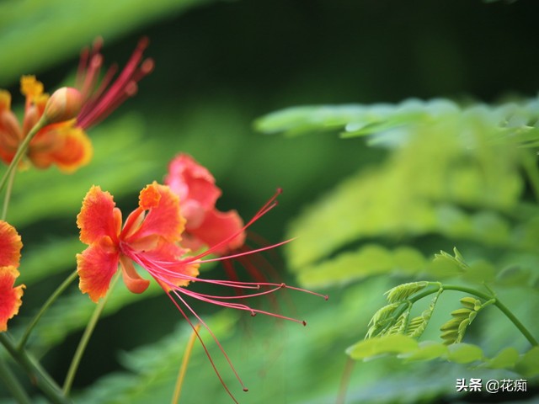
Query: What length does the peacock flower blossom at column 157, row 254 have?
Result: roughly 86mm
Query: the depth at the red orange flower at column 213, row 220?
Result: roughly 411mm
